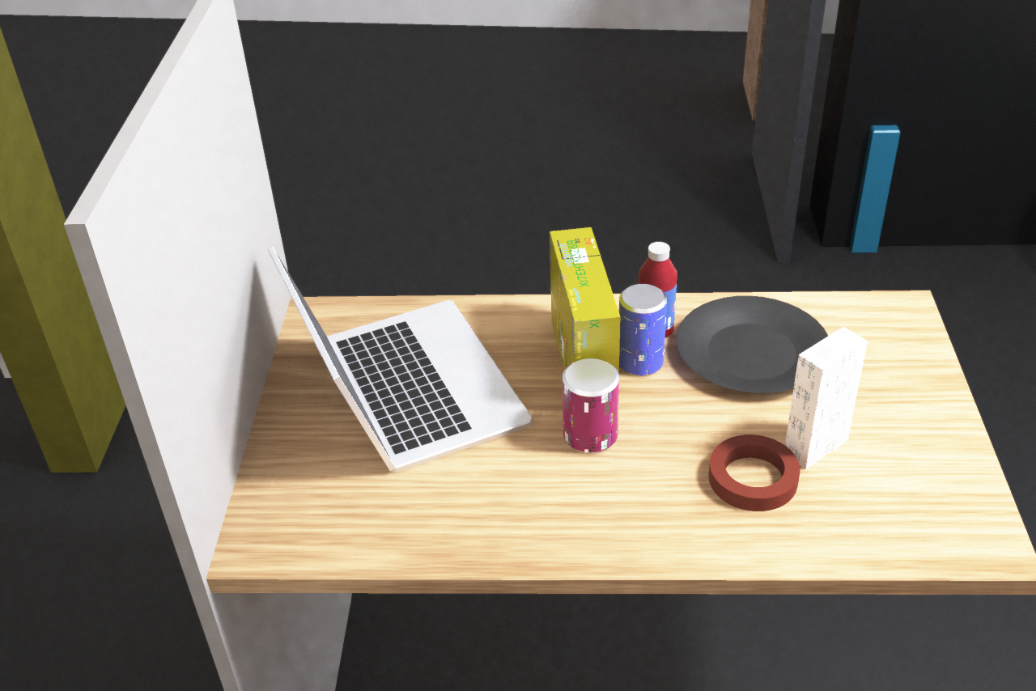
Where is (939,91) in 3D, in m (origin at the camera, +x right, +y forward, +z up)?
(1.045, 2.874, 0.629)

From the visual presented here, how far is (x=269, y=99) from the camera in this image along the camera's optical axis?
3.974 m

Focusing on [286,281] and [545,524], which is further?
[286,281]

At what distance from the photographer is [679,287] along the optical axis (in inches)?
120.80

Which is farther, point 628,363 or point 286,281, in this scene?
point 628,363

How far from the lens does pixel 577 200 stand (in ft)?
11.202

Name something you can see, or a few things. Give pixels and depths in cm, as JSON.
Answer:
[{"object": "plate", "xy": [747, 342], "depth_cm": 170.8}]

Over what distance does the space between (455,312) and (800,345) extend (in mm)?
519

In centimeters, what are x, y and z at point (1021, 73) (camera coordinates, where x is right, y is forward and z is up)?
(123.3, 283.6, 66.6)

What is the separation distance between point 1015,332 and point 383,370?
1.866 m

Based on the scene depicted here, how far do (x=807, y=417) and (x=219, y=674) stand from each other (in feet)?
2.729

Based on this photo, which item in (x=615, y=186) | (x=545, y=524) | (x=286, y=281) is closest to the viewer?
(x=545, y=524)

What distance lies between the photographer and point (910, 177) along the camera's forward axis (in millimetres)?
3033

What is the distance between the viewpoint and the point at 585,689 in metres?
2.136

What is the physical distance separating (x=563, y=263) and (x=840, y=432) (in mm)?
434

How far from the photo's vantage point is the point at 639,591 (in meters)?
1.399

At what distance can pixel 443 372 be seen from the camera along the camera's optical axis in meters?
1.670

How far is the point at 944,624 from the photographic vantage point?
2.218m
